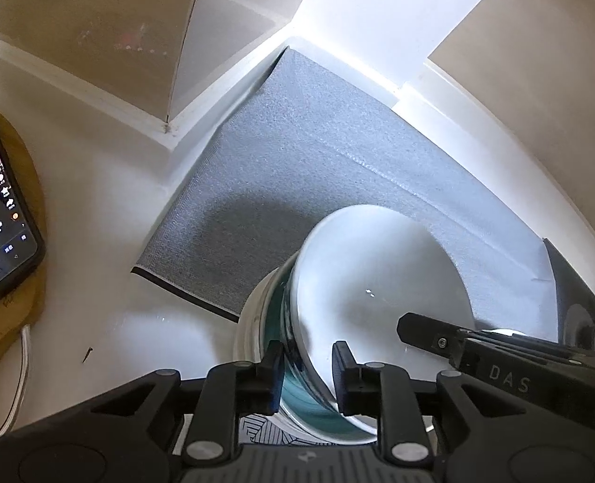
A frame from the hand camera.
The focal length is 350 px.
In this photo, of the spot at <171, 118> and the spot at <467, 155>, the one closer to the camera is the spot at <171, 118>.
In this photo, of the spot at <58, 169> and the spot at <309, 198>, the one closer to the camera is the spot at <58, 169>.
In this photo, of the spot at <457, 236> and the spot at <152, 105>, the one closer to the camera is the spot at <152, 105>.
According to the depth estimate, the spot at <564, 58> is 37.4 cm from the camera.
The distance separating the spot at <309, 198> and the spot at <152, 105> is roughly 16.9 cm.
